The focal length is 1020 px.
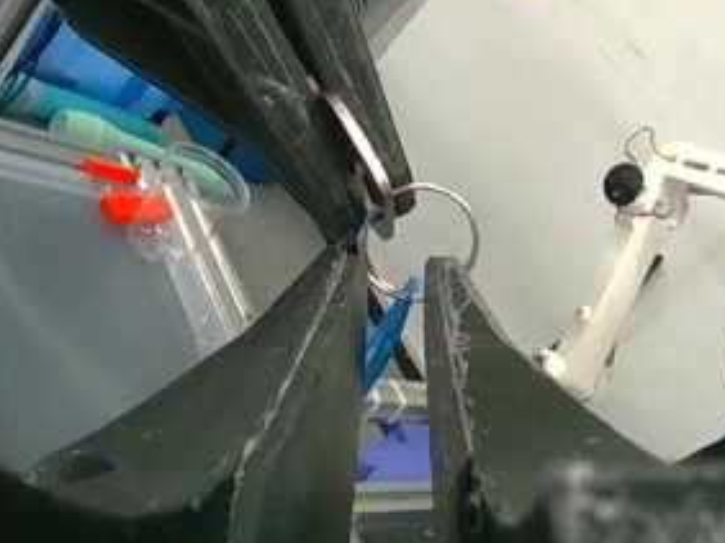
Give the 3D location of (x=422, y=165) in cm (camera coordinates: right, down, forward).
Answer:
(16.9, -29.3, 277.7)

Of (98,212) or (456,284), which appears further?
(98,212)

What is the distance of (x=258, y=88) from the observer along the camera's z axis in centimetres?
14.5

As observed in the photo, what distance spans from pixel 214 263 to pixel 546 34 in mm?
1809

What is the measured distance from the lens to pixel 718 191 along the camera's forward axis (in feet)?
2.863

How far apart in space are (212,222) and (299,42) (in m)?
0.882

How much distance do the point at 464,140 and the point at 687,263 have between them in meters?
0.723

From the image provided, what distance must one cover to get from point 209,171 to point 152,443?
0.990m

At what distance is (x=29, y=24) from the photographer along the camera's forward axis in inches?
30.73

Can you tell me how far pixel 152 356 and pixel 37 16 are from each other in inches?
11.21

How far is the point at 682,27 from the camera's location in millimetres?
2312

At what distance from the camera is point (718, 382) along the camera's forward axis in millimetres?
2167

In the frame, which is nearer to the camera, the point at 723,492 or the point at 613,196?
the point at 723,492

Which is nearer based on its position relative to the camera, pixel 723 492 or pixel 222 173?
pixel 723 492

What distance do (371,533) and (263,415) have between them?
783 mm

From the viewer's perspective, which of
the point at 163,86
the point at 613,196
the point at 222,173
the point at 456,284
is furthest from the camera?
the point at 222,173

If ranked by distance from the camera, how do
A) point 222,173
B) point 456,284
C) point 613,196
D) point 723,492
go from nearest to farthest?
point 723,492
point 456,284
point 613,196
point 222,173

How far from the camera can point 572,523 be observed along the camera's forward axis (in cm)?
3.3

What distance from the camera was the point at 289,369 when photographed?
0.325 feet

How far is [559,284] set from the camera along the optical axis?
96.44 inches

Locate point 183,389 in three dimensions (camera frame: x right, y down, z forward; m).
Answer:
(-0.016, 0.011, 0.096)

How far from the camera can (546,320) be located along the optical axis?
97.08 inches

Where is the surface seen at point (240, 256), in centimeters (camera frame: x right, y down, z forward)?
(-13.7, -2.0, 116.3)
